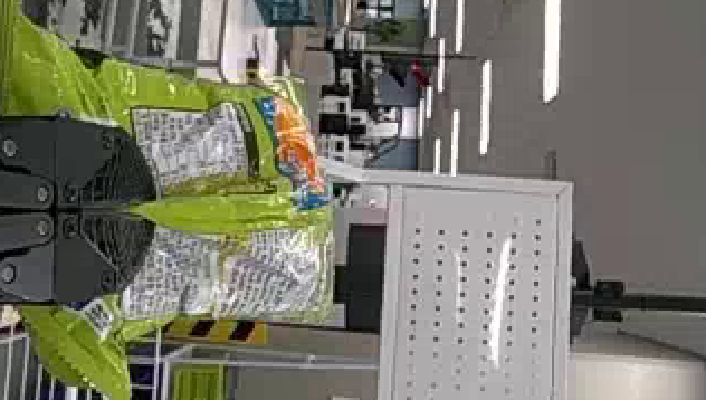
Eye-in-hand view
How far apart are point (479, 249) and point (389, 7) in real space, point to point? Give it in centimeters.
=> 839.8
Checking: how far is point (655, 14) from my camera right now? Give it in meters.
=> 2.924
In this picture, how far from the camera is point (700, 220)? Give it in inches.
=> 92.1
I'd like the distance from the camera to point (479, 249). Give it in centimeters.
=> 52.0
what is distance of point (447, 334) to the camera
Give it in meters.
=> 0.512
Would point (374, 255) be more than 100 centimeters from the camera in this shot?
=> Yes
